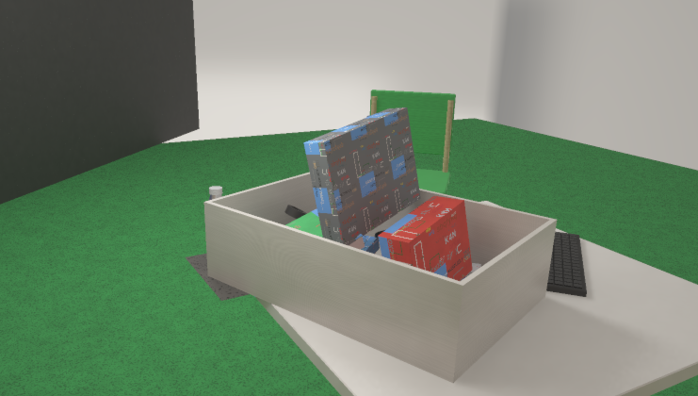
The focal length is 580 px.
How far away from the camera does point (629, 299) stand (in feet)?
4.029

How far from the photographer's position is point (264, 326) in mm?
2350

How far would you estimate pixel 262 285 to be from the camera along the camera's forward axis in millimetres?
1161

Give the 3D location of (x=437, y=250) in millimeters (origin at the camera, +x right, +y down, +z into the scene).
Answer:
(168, 99, 1114)

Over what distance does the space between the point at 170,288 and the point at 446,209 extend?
1859 mm

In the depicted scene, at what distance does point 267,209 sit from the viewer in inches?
53.64

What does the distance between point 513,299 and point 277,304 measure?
448 millimetres

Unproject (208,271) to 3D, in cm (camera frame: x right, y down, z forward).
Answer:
(-30.7, 15.9, 126.4)

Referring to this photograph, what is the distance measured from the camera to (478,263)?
51.05 inches

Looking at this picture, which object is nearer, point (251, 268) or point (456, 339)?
point (456, 339)

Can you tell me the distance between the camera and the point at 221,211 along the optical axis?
1.189 m

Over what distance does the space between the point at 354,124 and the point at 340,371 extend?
0.486 metres

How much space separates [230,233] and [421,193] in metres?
0.447

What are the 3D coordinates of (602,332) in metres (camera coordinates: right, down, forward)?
(0.469, 0.249, 1.093)

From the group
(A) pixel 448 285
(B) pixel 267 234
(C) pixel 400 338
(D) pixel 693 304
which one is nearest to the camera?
(A) pixel 448 285

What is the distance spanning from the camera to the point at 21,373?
1.985 meters

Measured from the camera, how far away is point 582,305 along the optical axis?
1.192 meters

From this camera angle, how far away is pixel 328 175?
1.075 meters

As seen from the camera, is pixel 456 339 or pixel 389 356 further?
pixel 389 356

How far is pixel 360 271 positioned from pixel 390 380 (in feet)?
0.605

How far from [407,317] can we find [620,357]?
38.4cm

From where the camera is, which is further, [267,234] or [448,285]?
[267,234]

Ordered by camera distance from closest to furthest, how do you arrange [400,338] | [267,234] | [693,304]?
[400,338], [267,234], [693,304]
